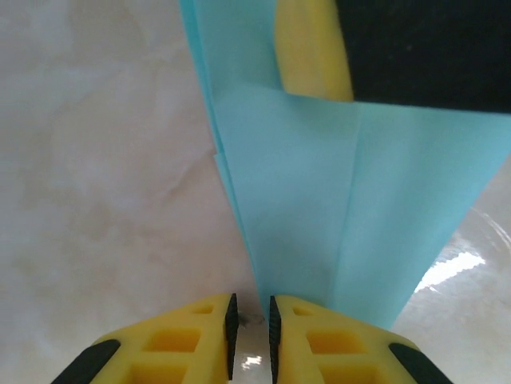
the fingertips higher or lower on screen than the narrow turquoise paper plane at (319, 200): Lower.
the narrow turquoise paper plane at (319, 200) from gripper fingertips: 38 mm.
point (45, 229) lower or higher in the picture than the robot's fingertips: Higher.
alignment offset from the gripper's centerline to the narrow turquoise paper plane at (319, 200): Right 19 mm, up 32 mm.
